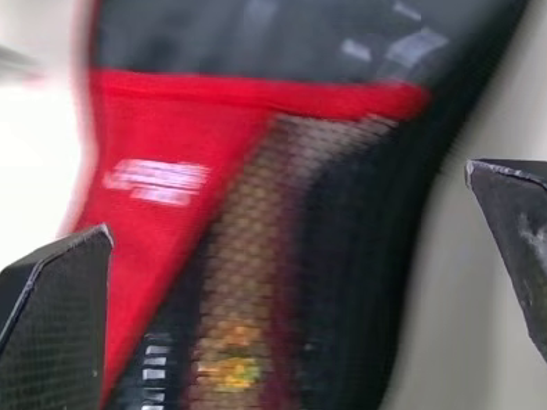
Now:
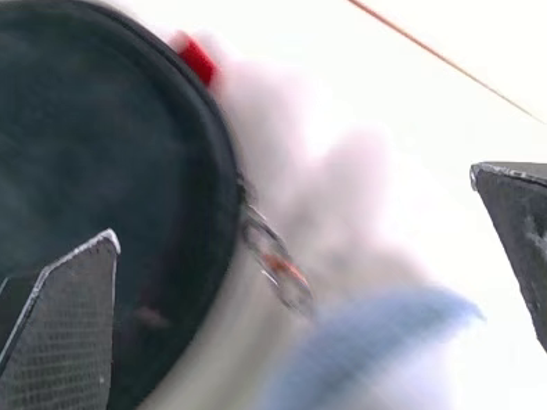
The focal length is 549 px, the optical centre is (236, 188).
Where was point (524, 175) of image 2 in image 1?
on the gripper
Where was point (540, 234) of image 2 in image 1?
on the gripper
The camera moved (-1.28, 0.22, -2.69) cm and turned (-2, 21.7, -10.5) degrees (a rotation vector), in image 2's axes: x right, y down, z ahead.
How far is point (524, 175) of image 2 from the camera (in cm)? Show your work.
Match in image 1: it moves with the camera, so can't triangulate
Depth by eye: about 8.4 cm
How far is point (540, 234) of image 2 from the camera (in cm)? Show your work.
Match in image 1: it moves with the camera, so can't triangulate
Depth by eye: about 8.1 cm
